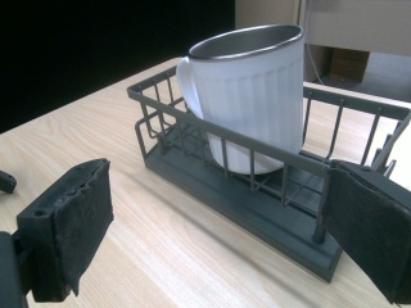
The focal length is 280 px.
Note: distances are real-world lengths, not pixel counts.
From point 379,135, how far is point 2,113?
95.1cm

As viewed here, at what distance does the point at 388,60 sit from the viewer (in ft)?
7.24

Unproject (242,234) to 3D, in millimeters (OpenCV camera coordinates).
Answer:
(33, 73, 254)

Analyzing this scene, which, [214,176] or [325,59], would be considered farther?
[325,59]

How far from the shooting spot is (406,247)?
6.8 centimetres

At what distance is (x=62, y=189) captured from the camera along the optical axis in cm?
7.2

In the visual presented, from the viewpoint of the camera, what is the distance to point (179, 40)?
1.24 meters

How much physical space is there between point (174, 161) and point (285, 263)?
0.16m

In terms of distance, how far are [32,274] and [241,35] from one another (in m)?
0.23

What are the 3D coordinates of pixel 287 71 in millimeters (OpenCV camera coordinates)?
(54, -55, 187)

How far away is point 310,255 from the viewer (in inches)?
8.52

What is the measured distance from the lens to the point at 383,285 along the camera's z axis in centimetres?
7.5

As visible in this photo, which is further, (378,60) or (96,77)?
(378,60)

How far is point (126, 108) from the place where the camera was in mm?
478

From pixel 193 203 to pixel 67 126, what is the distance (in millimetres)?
284

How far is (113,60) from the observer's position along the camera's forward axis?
102.8cm

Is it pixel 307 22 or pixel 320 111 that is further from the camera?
pixel 307 22
